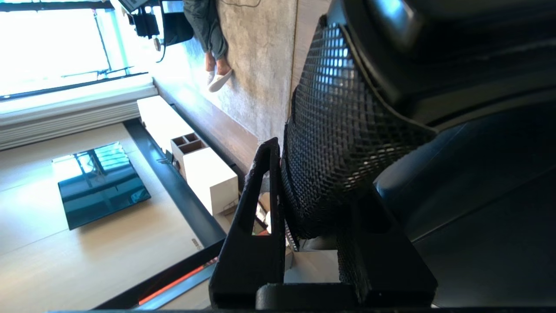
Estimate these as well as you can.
Check whether the distance from the camera to the point at (237, 112) exceeds 5 m.
Options: Yes | No
No
i need the depth for the point at (68, 214)
Options: 2.81 m | 5.30 m
2.81 m
How far apart, point to point, are the point at (102, 167) and the point at (284, 93)?
Options: 1.73 m | 4.17 m | 1.11 m | 2.68 m
2.68 m
How far away does the point at (138, 262) sit from the point where this was shot?
Options: 5.91 m | 3.83 m | 2.48 m | 9.14 m
2.48 m
Please compare the point at (284, 93) and the point at (102, 167) and say which is nearer to the camera.
Options: the point at (284, 93) | the point at (102, 167)
the point at (284, 93)
Find the depth of the point at (135, 248).
Options: 2.60 m | 1.33 m | 0.35 m | 0.68 m
2.60 m
What distance separates the point at (230, 69) from the camera?
Options: 3.85 m | 6.10 m | 2.43 m
2.43 m
